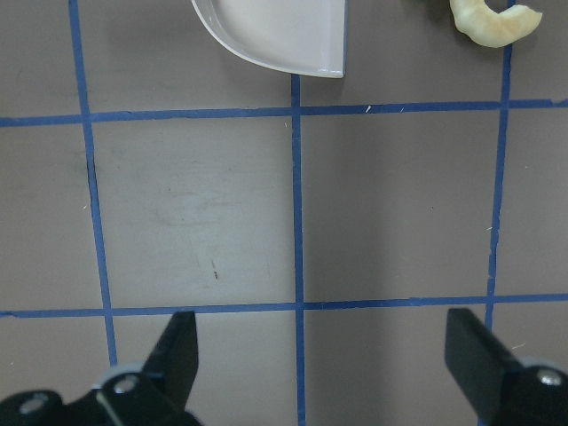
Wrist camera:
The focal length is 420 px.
Input: Looking at this photo, would you say the spot at pixel 256,232 is nearer to the camera than the spot at pixel 193,363? Answer yes or no.
Output: No
Input: Straight-line distance, the spot at pixel 193,363 to the spot at pixel 310,290? Measure in inches. Answer in a sentence.
Output: distance from the spot at pixel 193,363 to the spot at pixel 310,290 is roughly 15.2 in
Input: how about the spot at pixel 93,39, is it farther than 30 in from the camera
Answer yes or no.
Output: No
Input: The spot at pixel 208,180 is how far from the camera? Measure in inches. Answer in a sentence.
Output: The spot at pixel 208,180 appears at a camera distance of 19.1 in.
Input: What distance separates the spot at pixel 268,98 from the camera? Measure in inches. Answer in a sentence.
Output: The spot at pixel 268,98 has a depth from the camera of 18.5 in.
Input: How far apart are the spot at pixel 208,180 and the spot at pixel 256,232 in real space, point to point? Measure in inches. Answer in a sentence.
Output: The straight-line distance between the spot at pixel 208,180 and the spot at pixel 256,232 is 3.3 in.
